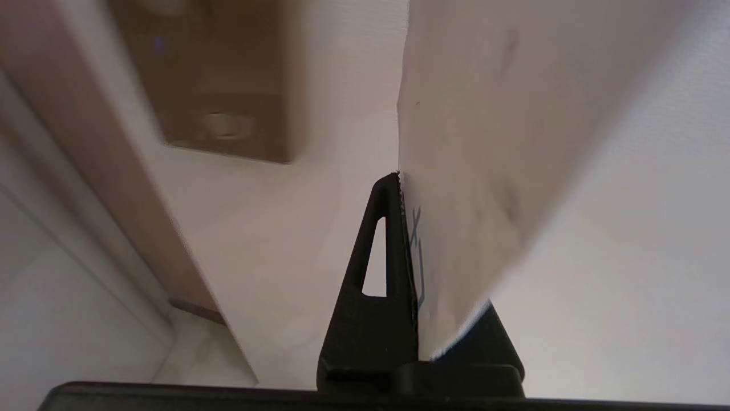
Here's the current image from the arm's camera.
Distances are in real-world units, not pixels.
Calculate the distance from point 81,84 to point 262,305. 33.7 cm.
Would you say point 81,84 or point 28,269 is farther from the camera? Point 28,269.
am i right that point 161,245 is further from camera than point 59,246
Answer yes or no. Yes.
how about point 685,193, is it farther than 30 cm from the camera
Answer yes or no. No.
